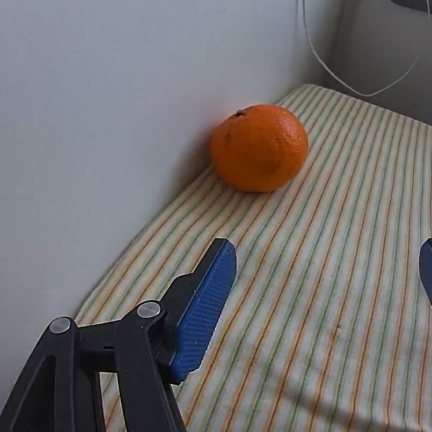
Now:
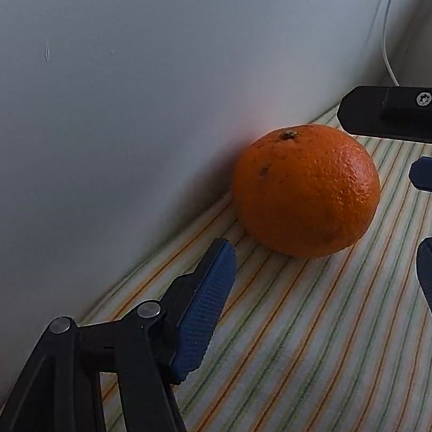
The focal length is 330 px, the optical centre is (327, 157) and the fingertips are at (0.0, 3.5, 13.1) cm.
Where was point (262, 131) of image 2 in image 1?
[225, 114]
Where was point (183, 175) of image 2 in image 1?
[171, 154]
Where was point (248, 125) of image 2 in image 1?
[212, 112]
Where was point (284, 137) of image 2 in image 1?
[239, 115]
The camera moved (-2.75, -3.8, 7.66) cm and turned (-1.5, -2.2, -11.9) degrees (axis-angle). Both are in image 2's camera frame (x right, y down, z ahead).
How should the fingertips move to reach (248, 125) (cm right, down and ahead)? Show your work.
Match in image 1: (212, 112)
Lens distortion: too large to triangulate
Estimated depth ≈ 15.7 cm
Right of the camera ≈ -3.9 cm
Down from the camera ≈ -1.6 cm
From the fingertips = (right, down, depth) − fingertips = (-3.9, -1.6, 15.7) − (0.0, 3.5, 13.1) = (-3.9, -5.1, 2.6) cm
Would closing now pinch that exact spot? no
